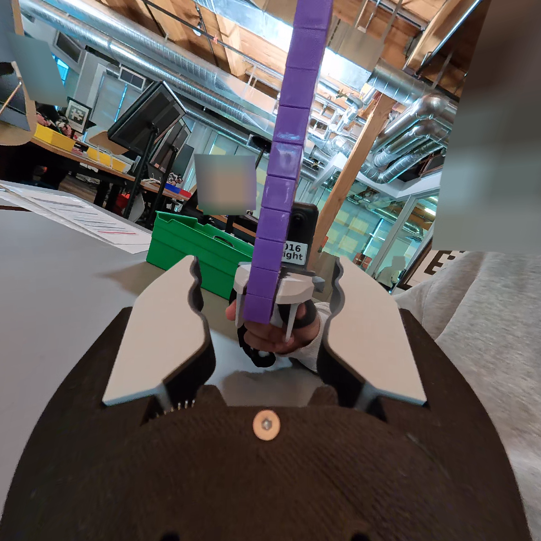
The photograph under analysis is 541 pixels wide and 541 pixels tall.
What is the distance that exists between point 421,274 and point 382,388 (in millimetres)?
928

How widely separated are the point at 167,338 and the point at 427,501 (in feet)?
0.239

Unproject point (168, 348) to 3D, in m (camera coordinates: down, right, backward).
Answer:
(0.025, -0.032, -0.071)

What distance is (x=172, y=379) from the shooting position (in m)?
0.063

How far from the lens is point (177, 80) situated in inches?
184.71

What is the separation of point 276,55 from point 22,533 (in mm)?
5053

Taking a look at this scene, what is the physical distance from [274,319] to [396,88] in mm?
3009

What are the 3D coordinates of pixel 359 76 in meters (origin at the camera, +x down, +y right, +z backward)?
(-1.907, 0.873, -2.228)

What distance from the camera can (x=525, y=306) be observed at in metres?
0.225

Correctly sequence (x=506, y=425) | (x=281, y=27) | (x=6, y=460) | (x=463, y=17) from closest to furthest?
(x=6, y=460)
(x=506, y=425)
(x=463, y=17)
(x=281, y=27)

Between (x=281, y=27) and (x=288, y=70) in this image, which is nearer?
(x=288, y=70)

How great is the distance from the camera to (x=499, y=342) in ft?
0.740

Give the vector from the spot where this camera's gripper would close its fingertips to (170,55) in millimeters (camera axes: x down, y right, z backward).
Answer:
(-3856, -1793, -3945)

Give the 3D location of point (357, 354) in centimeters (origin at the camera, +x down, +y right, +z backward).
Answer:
(2.6, 2.7, -6.9)

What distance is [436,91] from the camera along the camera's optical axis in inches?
86.90

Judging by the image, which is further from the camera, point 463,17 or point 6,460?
point 463,17

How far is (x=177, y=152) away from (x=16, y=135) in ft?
4.256

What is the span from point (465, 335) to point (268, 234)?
26.0 cm

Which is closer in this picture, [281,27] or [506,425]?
[506,425]

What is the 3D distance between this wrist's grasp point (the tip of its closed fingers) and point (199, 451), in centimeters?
10.9

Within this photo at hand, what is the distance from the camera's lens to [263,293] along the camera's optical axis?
0.531ft

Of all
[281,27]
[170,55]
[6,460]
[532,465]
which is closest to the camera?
[6,460]

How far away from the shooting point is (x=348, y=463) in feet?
0.146

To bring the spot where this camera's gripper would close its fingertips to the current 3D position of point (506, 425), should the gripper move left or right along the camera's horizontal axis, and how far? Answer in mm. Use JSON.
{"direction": "right", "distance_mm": 199}

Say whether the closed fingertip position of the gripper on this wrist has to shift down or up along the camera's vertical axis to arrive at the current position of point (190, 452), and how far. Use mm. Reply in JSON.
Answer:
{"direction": "down", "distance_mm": 46}

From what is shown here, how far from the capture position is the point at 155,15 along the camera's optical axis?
3.882 metres

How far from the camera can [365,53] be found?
2.118 metres
